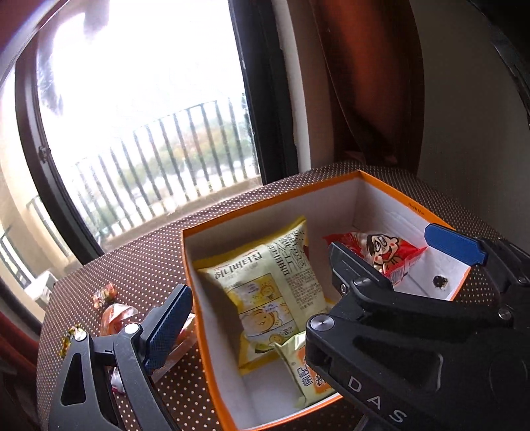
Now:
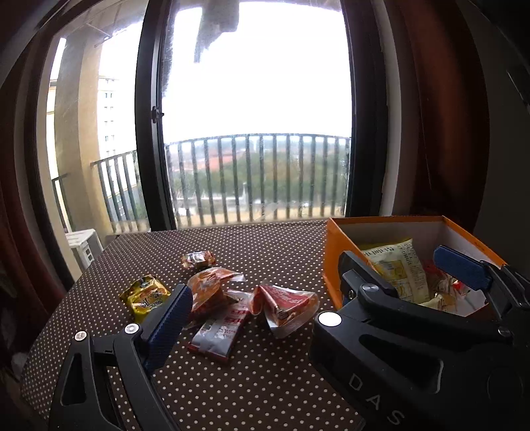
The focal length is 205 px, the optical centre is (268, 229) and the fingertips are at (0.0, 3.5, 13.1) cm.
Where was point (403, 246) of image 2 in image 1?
[280, 245]
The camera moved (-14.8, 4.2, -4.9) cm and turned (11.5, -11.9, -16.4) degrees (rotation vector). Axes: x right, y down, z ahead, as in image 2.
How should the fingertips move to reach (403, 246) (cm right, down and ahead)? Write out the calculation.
In image 1: (280, 245)
Lens distortion: too large to triangulate
Estimated depth ~ 24.2 cm
Right of the camera ~ 18.9 cm
Down from the camera ~ 2.4 cm
From the fingertips = (right, down, depth) - fingertips = (18.9, 2.4, 24.2) - (0.0, 3.5, 13.1) = (18.9, -1.1, 11.1) cm
Between the fingers? no
